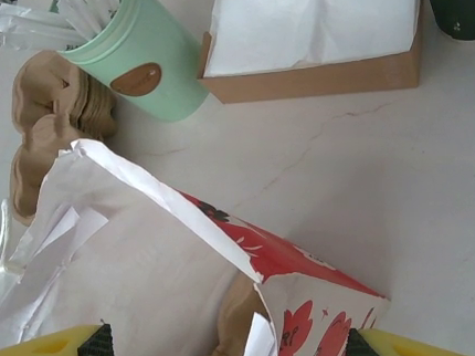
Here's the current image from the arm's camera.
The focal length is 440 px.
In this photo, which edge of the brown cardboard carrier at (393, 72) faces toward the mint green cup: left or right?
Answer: Left.
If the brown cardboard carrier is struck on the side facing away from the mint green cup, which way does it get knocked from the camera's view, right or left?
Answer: Left.
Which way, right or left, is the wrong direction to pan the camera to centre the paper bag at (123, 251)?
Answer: Right.
